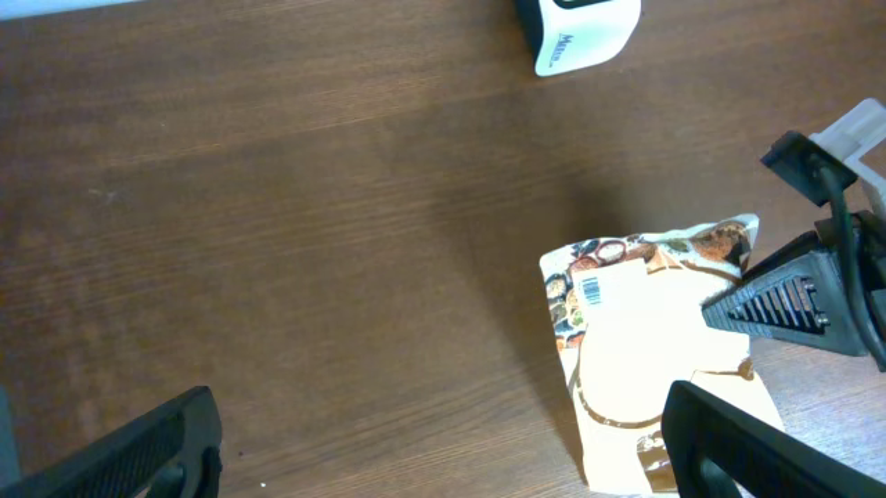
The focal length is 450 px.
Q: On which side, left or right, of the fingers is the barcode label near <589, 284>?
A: right
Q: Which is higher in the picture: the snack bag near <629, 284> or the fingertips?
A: the snack bag near <629, 284>
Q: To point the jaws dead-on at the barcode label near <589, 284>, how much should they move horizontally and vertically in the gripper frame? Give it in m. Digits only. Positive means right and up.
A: (0.104, -0.092)
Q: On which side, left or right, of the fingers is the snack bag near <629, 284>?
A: right
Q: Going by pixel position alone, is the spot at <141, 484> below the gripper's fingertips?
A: yes
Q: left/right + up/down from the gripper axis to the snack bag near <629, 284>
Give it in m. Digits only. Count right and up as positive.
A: (0.132, -0.091)
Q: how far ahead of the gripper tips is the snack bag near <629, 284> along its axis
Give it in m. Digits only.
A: 0.207
